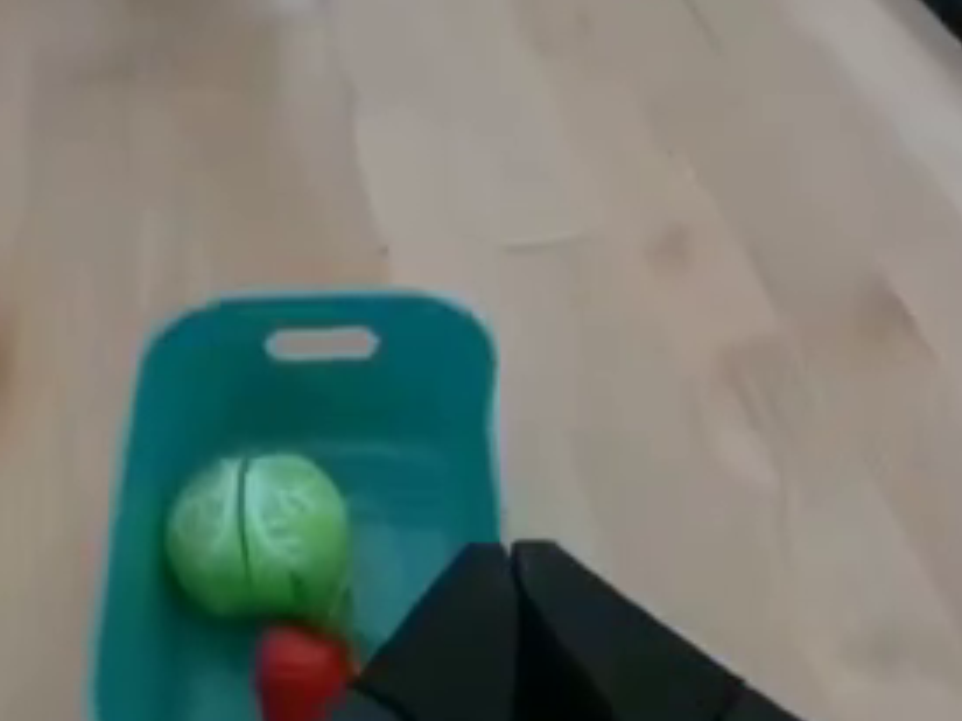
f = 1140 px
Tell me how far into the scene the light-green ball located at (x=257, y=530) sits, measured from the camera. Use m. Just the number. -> 0.305
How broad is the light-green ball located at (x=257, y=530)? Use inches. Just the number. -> 2.0
